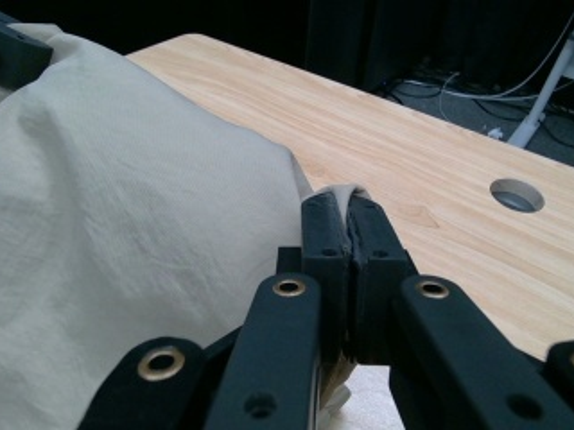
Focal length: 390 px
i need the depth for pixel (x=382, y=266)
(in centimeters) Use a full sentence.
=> Pixel (x=382, y=266) has a depth from the camera of 7.6 cm.
